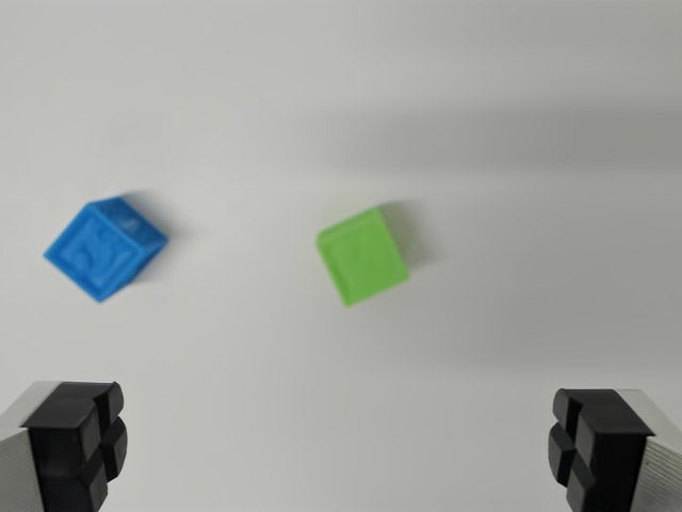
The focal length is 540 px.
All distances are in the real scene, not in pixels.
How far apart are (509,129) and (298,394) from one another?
0.282 meters

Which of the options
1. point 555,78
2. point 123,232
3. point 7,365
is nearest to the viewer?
point 123,232

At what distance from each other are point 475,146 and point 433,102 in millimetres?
49

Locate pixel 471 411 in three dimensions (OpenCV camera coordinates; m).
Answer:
(0.106, 0.134, 0.473)

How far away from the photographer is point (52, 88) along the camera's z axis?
16.80 inches

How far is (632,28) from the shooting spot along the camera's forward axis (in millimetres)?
417

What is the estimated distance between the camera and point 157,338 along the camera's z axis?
0.462 metres

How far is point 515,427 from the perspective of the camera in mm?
475

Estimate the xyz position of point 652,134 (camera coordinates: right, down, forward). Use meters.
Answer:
(0.240, -0.097, 0.431)

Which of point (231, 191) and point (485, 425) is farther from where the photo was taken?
point (485, 425)

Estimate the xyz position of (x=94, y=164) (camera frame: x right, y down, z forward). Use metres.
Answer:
(-0.206, -0.075, 0.437)

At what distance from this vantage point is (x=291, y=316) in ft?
1.503

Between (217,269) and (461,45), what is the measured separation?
0.868 feet

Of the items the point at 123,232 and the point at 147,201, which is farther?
the point at 147,201

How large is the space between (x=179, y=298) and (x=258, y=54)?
0.681 feet

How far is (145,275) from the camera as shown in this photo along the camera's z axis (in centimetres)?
45.2

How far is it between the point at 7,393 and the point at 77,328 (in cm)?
8.8

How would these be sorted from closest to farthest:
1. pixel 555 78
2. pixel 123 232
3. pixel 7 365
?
pixel 123 232 < pixel 555 78 < pixel 7 365

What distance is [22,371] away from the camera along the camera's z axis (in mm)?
468

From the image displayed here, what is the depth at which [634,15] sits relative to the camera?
1.362ft

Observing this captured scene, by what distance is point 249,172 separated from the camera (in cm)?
43.7

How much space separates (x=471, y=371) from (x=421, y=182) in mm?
168
